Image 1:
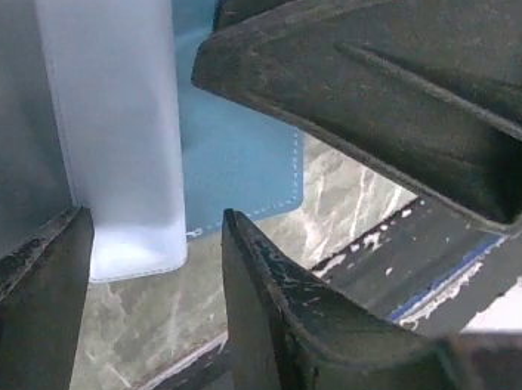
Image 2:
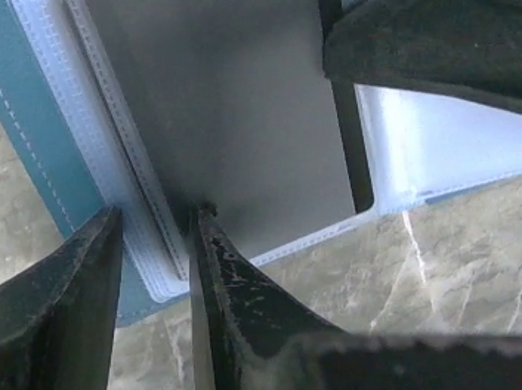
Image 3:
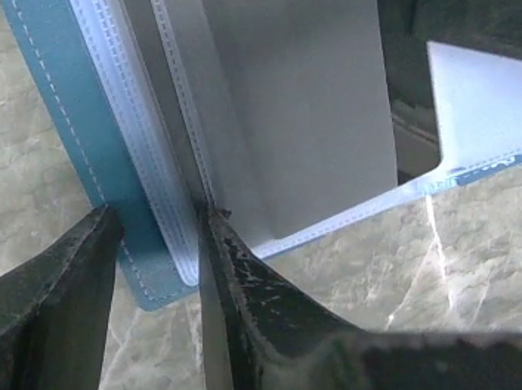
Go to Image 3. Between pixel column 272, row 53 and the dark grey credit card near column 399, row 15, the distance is 3.5 centimeters.
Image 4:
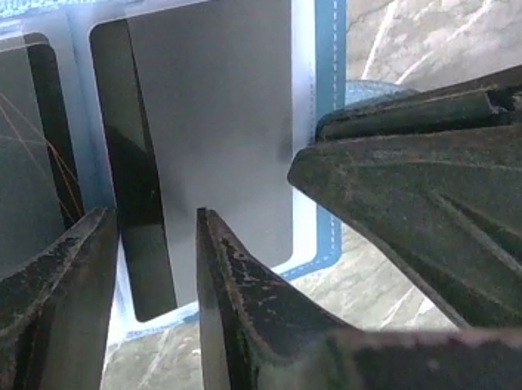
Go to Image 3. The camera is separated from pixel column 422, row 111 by 16.9 centimeters.
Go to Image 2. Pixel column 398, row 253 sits 19.8 centimeters from the camera.
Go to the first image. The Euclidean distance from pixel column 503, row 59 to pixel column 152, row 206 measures 8.9 centimeters.
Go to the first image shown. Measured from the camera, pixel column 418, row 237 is 28.8 centimeters away.
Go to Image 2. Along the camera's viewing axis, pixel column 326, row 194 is 16.7 centimeters out.
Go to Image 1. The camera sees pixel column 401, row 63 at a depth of 12.4 centimeters.
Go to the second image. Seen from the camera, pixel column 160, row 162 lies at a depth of 14.3 centimeters.
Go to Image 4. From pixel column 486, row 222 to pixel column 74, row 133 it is 9.6 centimeters.
